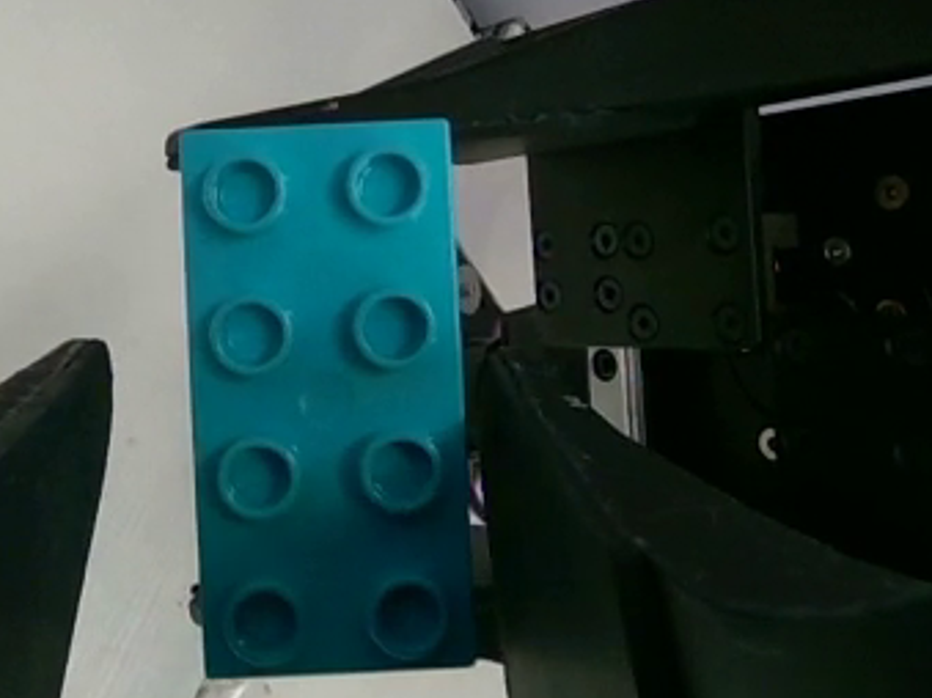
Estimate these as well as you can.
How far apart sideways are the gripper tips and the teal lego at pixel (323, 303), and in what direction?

0.2 in right

